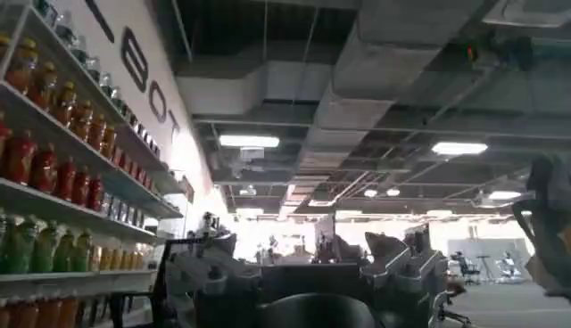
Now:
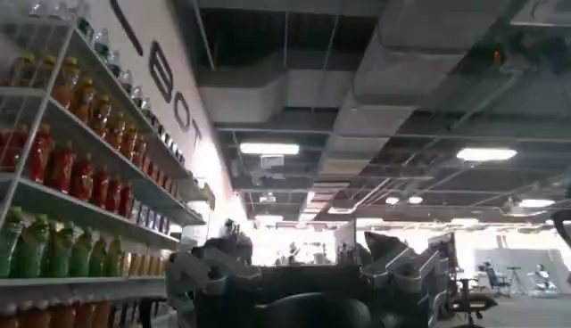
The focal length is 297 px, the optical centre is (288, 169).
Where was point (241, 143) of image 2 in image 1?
[220, 136]
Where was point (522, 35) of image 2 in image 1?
[493, 33]
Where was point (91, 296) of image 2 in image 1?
[57, 292]
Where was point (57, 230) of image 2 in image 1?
[16, 224]
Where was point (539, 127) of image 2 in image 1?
[508, 123]
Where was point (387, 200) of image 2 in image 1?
[366, 193]
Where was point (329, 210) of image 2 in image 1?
[309, 203]
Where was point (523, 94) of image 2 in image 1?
[494, 90]
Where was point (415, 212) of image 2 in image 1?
[392, 204]
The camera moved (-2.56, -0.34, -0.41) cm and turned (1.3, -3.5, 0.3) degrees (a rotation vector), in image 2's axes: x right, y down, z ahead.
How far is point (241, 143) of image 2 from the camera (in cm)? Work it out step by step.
In image 1: (220, 136)
Lens distortion: small
Corrected for the turn = (220, 136) rotated by (-1.3, 3.5, -0.3) degrees = (239, 143)
Parallax in x = 239 - 241 = -2 px, too small to triangulate
Depth by eye ≈ 332.8 cm
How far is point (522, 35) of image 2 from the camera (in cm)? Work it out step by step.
In image 1: (493, 33)
Lens distortion: small
Corrected for the turn = (493, 33) rotated by (-1.3, 3.5, -0.3) degrees = (518, 34)
Parallax in x = 518 - 522 = -4 px, too small to triangulate
Depth by eye ≈ 190.9 cm
